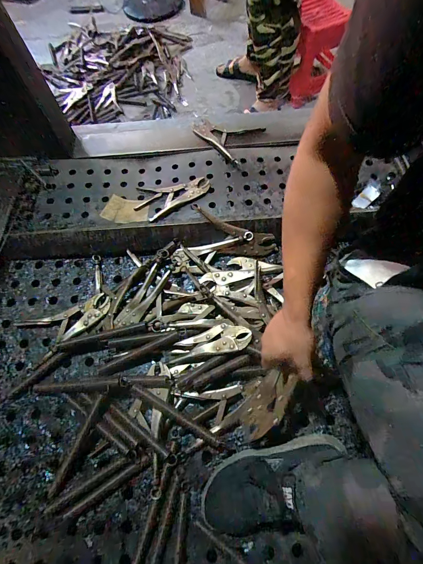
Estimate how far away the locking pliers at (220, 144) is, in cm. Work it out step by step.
Opposite edges: (192, 129), (265, 129)
Physical span across the view ~ 22.4 cm
Apparent span = 265 - 192 = 73 px
Focal length ~ 290 px
Depth = focal length * physical span / apparent span = 290 * 22.4 / 73 = 89.0 cm
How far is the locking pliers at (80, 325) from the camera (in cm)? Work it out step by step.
Opposite edges: (20, 327), (108, 295)
Physical span across the view ~ 21.7 cm
Apparent span = sqrt((108 - 20)**2 + (327 - 295)**2) = 94 px
Depth = focal length * physical span / apparent span = 290 * 21.7 / 94 = 66.9 cm
